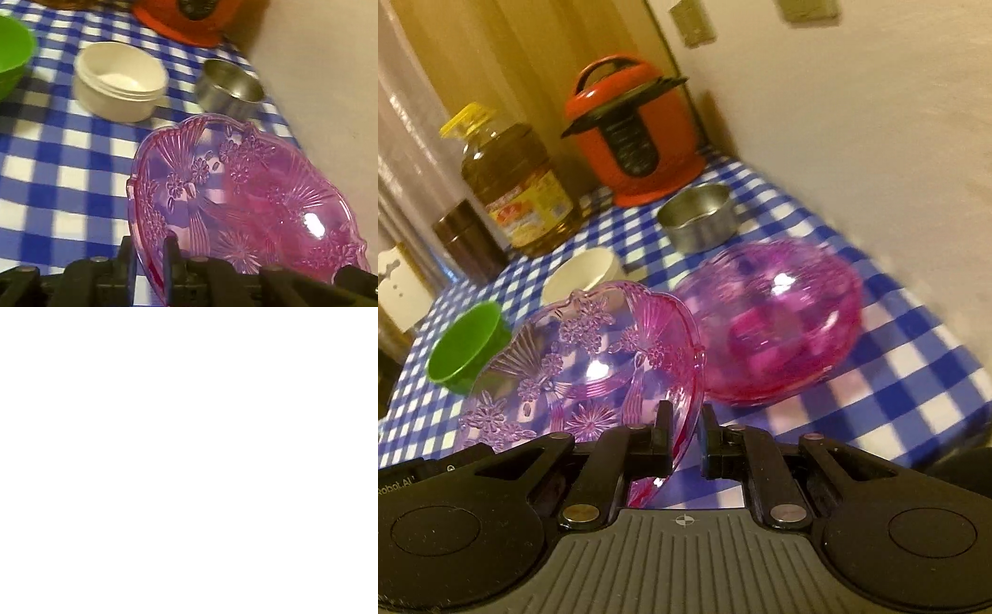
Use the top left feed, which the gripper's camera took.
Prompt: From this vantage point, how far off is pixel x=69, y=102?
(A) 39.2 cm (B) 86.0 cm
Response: A

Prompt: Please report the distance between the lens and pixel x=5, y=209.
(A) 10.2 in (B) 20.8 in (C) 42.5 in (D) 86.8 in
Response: A

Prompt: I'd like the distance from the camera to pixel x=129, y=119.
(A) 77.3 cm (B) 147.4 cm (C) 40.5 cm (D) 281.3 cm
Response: C

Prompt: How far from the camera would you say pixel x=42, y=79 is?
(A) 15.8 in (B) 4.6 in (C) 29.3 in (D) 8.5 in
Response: A

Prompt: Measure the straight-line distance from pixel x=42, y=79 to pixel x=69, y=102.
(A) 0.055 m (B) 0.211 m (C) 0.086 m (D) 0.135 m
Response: A

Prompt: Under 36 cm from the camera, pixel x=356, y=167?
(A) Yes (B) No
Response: B

